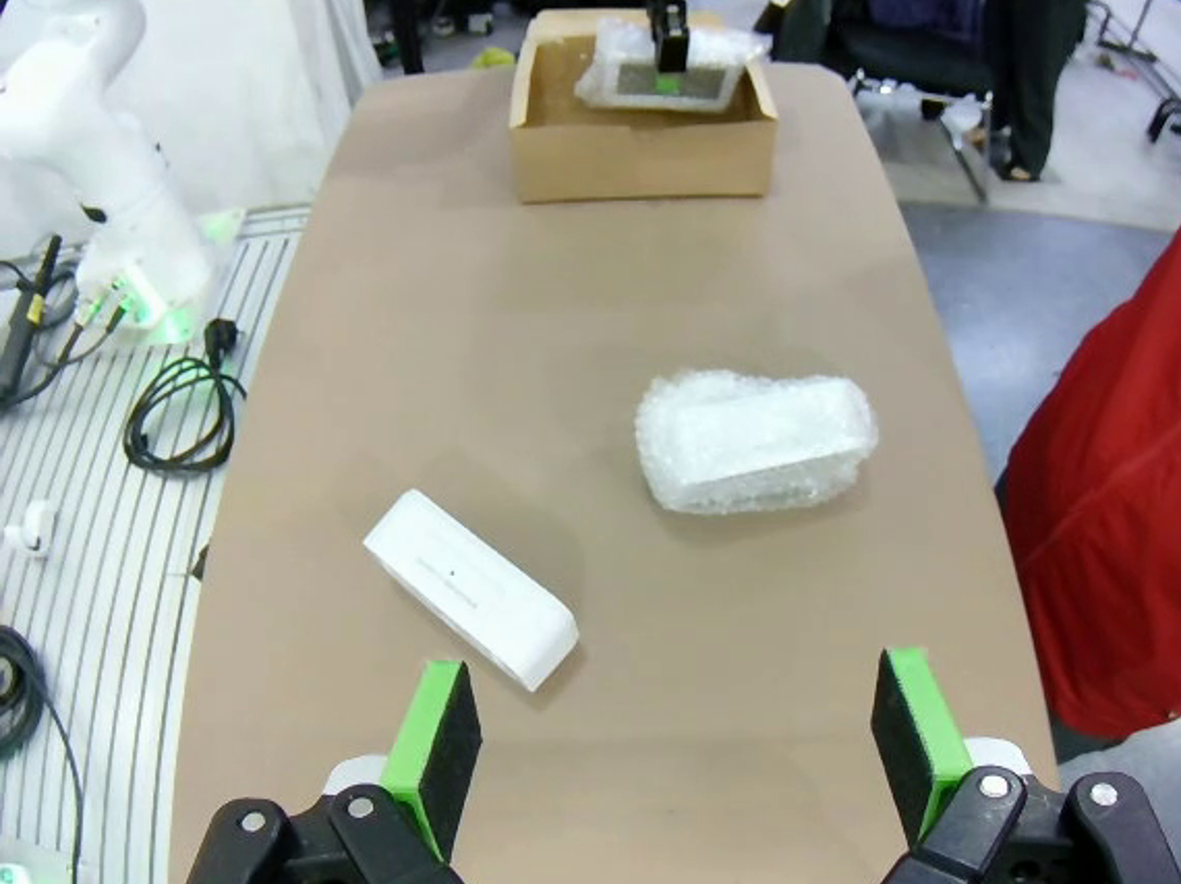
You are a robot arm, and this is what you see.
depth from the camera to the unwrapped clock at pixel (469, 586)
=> Around 41.7 centimetres
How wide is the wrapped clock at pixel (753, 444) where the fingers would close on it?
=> Around 8.9 centimetres
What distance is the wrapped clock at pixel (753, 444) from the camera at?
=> Around 46.2 centimetres
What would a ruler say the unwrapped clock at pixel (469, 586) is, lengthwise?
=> Around 13.9 centimetres
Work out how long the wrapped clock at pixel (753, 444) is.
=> Around 15.5 centimetres
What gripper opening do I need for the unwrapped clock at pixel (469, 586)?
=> Around 5.0 centimetres
